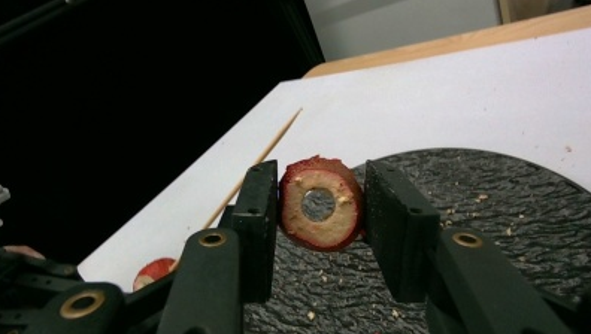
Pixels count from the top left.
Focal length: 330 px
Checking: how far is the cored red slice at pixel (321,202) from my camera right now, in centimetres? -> 25.5 cm
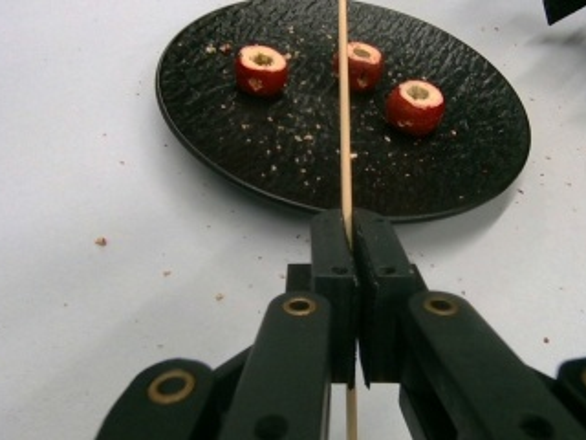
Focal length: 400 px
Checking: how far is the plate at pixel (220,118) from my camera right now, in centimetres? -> 20.3 cm
